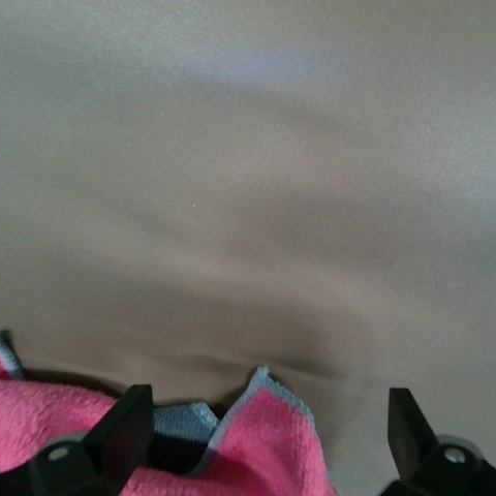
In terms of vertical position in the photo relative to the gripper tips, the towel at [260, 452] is further down.
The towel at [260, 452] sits 27 mm from the gripper's fingertips.
